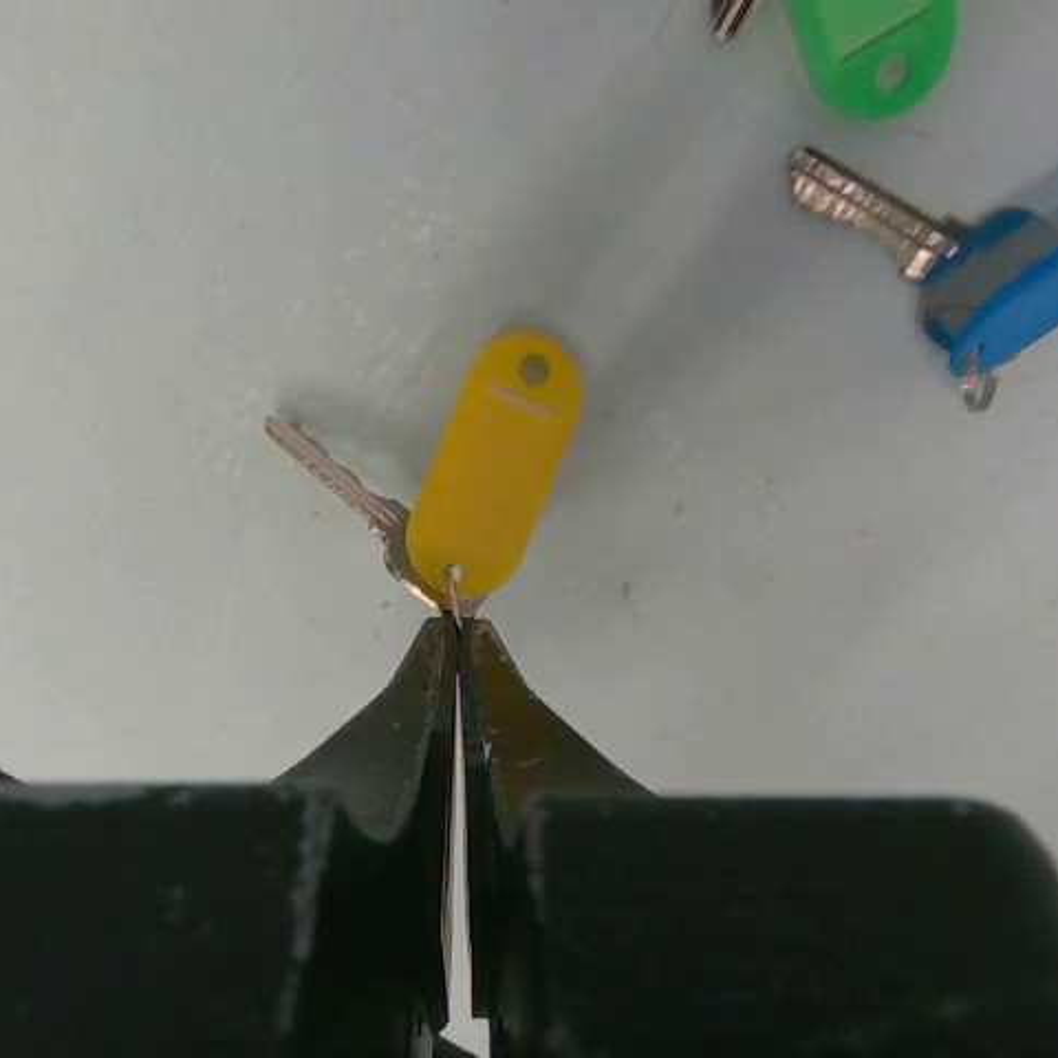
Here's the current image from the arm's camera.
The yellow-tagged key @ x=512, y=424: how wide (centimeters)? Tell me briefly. For the yellow-tagged key @ x=512, y=424, the width is 2.0 cm.
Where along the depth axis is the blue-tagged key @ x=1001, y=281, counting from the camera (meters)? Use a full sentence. From the viewpoint of this photo, the blue-tagged key @ x=1001, y=281 is 0.138 m away.
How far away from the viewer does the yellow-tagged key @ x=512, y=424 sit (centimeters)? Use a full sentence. The z-distance from the camera to the yellow-tagged key @ x=512, y=424 is 15.0 cm.
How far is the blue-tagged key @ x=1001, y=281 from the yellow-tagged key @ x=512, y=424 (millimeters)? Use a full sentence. The segment joining the blue-tagged key @ x=1001, y=281 and the yellow-tagged key @ x=512, y=424 has a length of 82 mm.
